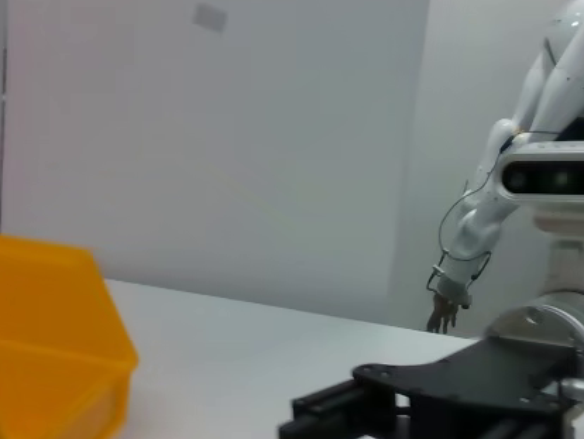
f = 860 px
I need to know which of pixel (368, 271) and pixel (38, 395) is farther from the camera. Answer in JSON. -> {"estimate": "pixel (368, 271)"}
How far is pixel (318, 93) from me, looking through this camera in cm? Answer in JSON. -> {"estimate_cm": 80.3}
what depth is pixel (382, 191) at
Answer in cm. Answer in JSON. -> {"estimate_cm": 81.2}
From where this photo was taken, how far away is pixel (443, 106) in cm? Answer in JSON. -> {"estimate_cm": 257.6}
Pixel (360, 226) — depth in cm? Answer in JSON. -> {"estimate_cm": 82.2}
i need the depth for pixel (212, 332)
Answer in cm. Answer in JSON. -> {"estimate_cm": 72.5}
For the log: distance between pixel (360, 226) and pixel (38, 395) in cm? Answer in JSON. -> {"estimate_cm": 40.4}
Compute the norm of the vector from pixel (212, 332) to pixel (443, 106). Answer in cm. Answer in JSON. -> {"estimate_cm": 197.1}
